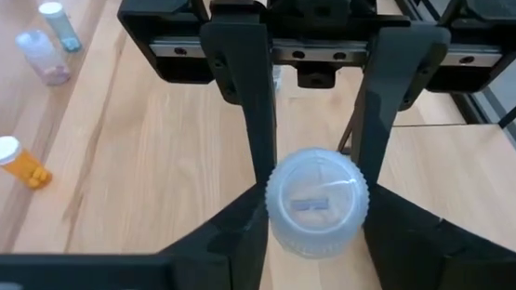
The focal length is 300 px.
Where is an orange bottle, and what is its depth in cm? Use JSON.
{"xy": [6, 153], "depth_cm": 26.1}
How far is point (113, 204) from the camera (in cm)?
30.6
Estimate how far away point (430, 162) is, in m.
0.325
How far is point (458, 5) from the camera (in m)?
0.126
